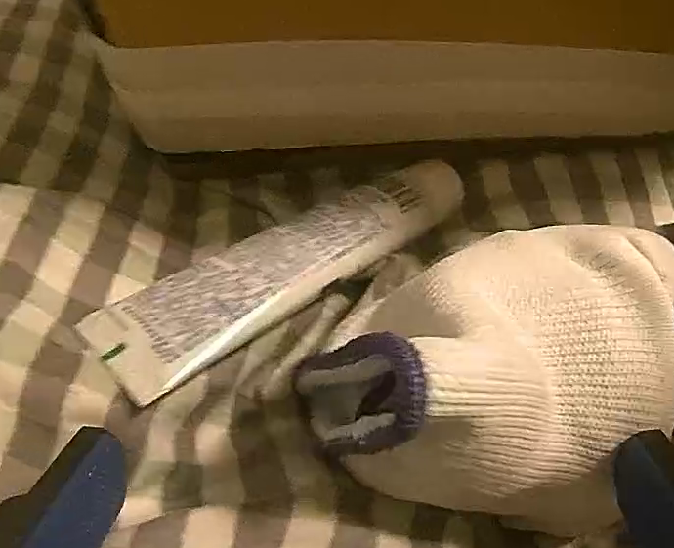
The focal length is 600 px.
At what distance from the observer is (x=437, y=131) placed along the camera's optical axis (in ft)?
0.56

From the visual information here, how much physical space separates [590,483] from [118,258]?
0.12 metres

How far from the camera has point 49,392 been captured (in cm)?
11.3

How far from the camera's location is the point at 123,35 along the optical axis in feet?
0.40

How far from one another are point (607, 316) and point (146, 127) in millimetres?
127

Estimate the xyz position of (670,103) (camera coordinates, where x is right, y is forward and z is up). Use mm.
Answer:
(102, 160, 53)

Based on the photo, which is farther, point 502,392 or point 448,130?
point 448,130

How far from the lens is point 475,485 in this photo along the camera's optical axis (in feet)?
0.34

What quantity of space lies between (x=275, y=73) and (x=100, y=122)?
7.2 cm

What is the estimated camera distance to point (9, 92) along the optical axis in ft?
0.54

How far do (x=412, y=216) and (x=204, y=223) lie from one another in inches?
2.41

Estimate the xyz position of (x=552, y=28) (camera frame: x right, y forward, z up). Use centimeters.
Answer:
(5.0, 12.8, 5.8)

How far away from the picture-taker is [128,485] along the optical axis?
0.11m

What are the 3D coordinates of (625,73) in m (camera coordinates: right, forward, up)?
(0.079, 0.145, 0.055)

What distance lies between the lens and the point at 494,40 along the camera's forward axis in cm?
13.2

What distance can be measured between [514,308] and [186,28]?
0.297 ft

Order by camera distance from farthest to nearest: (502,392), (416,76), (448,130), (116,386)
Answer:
(448,130), (416,76), (116,386), (502,392)

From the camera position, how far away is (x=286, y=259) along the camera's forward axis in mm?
156

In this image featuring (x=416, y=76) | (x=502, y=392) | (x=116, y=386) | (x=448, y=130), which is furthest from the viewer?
(x=448, y=130)

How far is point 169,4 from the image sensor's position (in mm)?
115

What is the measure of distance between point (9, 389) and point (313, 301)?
80mm

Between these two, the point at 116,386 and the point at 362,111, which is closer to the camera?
the point at 116,386

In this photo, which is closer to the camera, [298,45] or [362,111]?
[298,45]
